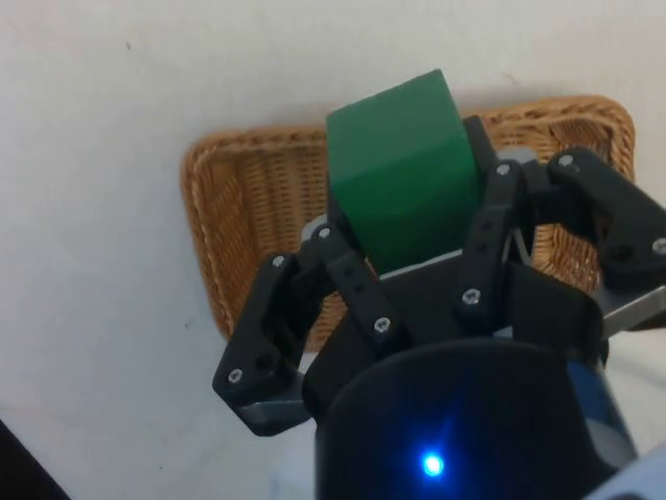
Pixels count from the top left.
**Question:** What is the depth value of pixel (315, 171)? Tell me briefly.
**Answer:** Pixel (315, 171) sits 18.4 in from the camera.

**Question:** closest to cam between pixel (269, 250) and pixel (43, 401)? Tell me briefly.
**Answer:** Measured from the camera, the closer of pixel (269, 250) and pixel (43, 401) is pixel (269, 250).

**Question:** Distance of pixel (7, 180) relative to pixel (43, 401)? Tell me briefly.
**Answer:** The real-world distance between pixel (43, 401) and pixel (7, 180) is approximately 9.7 in.

